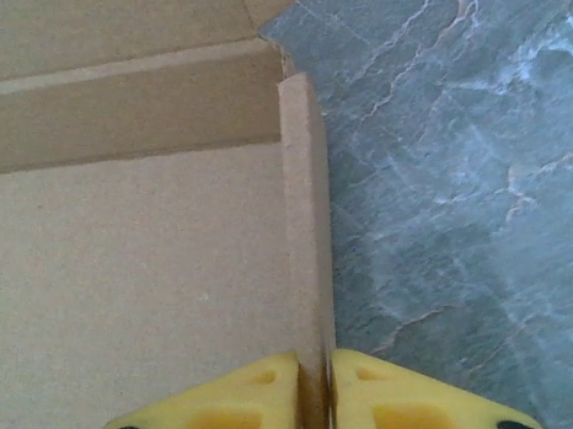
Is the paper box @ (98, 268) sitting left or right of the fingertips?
The paper box @ (98, 268) is positioned to the gripper's left.
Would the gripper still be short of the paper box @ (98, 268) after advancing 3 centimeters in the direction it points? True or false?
true
